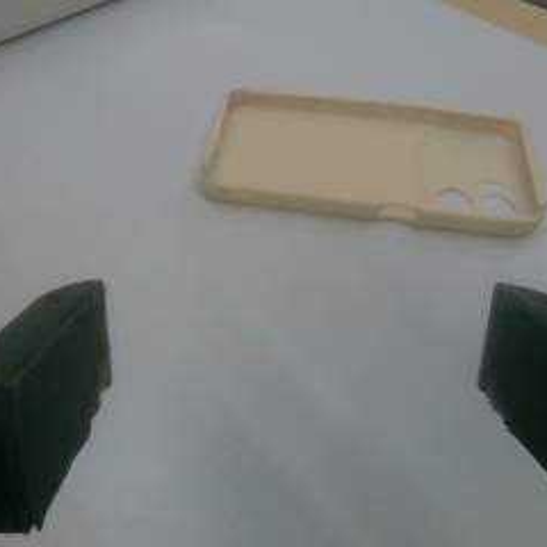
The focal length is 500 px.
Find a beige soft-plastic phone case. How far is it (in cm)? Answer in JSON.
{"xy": [420, 165], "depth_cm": 25.7}
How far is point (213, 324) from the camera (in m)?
0.206
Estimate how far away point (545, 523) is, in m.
0.159
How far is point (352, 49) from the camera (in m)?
0.321
